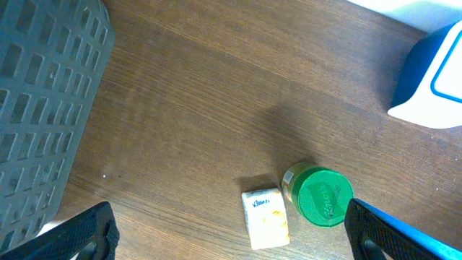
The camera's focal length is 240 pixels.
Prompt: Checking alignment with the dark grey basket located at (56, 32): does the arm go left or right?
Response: Left.

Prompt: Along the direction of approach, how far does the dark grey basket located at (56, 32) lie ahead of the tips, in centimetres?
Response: Approximately 16.4 cm.

